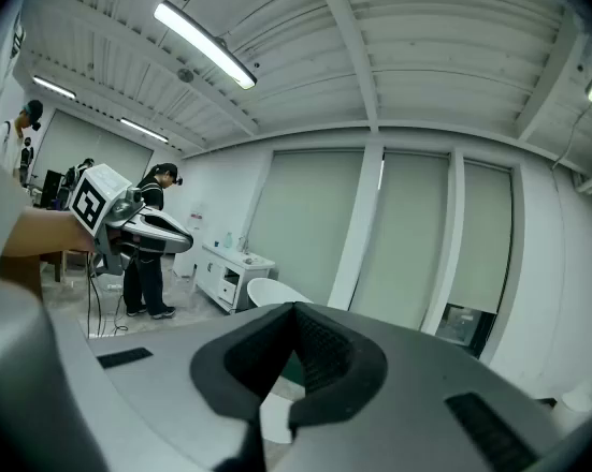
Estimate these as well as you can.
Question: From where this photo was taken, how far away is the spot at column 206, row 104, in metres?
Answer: 2.003 m

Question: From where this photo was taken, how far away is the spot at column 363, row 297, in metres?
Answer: 1.677 m

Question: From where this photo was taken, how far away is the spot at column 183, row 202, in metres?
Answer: 3.835 m

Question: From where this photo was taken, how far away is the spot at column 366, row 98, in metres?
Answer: 1.234 m

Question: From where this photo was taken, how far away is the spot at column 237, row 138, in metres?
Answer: 2.773 m

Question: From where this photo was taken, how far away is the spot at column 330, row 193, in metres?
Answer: 2.024 m

